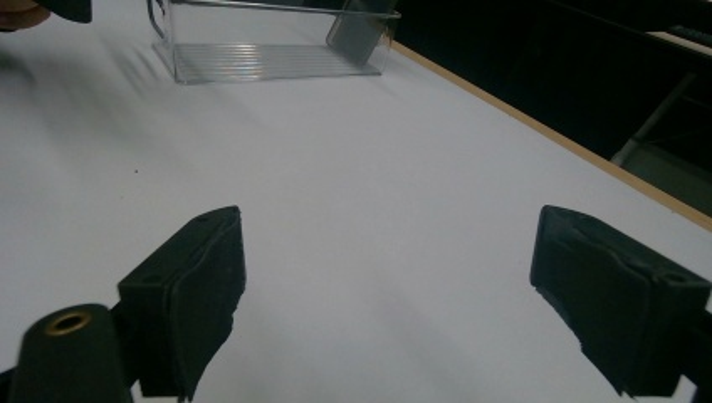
- What is the depth value of pixel [225, 19]? (Unit: centimeters) Roughly is fine.
- 32 cm
- Find the depth of pixel [26, 81]. (Unit: centimeters) Roughly is fine.
- 28 cm
- From this vantage point, how far off is pixel [447, 262]? (Unit: centimeters) Roughly is fine.
- 23 cm
- Please identify which of pixel [96, 54] and pixel [560, 136] is nearest the camera.
- Pixel [96, 54]
- How far does pixel [26, 267] lie from the point of view of this shot? (Unit: centimeters) Roughly is fine.
- 17 cm
- Determine the distance from pixel [447, 262] to pixel [225, 19]. (Unit: centimeters) Roughly is fine.
- 28 cm
- For this image, determine the depth of pixel [157, 195]. (Unit: centimeters) Roughly is fine.
- 22 cm
